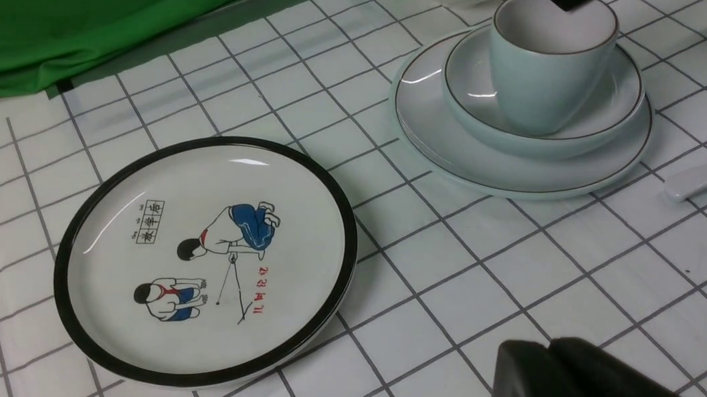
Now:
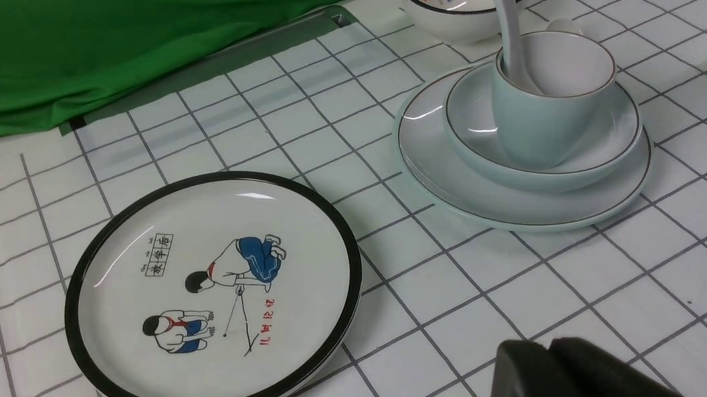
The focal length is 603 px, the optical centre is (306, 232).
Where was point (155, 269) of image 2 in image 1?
[146, 236]
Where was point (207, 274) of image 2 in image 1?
[199, 241]
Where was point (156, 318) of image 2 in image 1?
[148, 286]
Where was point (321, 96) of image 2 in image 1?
[316, 60]
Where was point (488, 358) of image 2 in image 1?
[483, 329]
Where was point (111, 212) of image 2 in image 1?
[100, 178]
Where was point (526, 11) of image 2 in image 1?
out of view
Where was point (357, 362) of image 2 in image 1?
[352, 330]
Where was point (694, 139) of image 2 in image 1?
[695, 106]
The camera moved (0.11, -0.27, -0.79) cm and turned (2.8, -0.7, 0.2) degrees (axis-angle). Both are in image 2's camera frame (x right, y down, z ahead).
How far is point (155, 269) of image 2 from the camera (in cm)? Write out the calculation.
Same point in image 1: (146, 236)
Lens distortion: small
With the camera's turn undone = (146, 236) rotated by (-2.8, 0.7, -0.2) degrees = (154, 266)
Parallax in y = 266 - 269 = -3 px, too small to triangulate
Depth ≈ 41.0 cm
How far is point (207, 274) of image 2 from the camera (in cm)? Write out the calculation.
Same point in image 1: (199, 241)
Lens distortion: small
With the camera's turn undone = (199, 241) rotated by (-2.8, 0.7, -0.2) degrees = (206, 271)
Parallax in y = 271 - 274 = -3 px, too small to triangulate
Depth ≈ 40.5 cm
